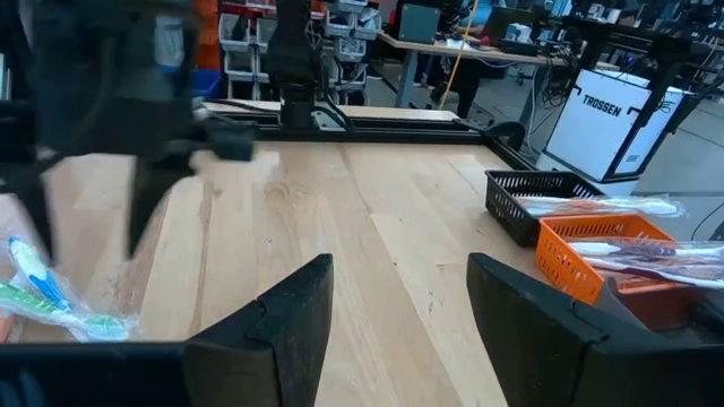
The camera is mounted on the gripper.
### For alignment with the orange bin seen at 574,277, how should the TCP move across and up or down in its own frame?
The gripper should go 19.9 cm right and 14.0 cm down.

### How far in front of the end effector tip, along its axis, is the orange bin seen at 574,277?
That'd be 21.8 cm.

